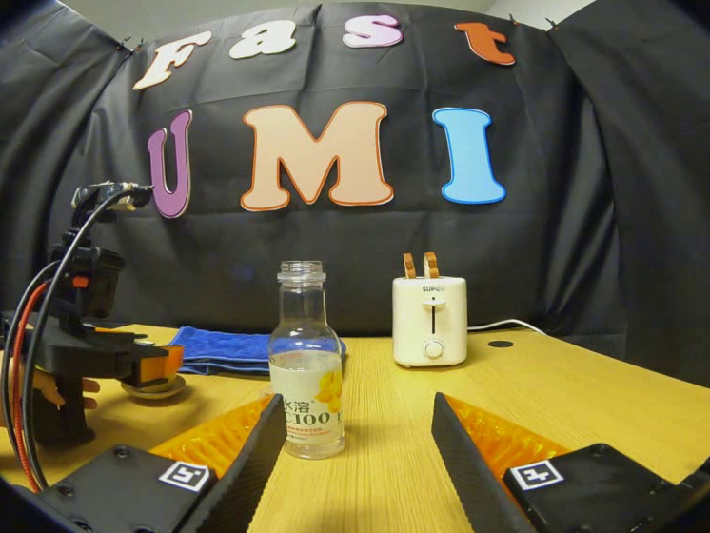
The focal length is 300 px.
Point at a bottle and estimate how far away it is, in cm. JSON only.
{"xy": [306, 365], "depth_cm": 21.6}
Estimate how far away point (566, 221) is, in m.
0.647
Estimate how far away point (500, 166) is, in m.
0.655
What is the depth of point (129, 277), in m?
0.667
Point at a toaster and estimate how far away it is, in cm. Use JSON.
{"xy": [428, 320], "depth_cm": 46.1}
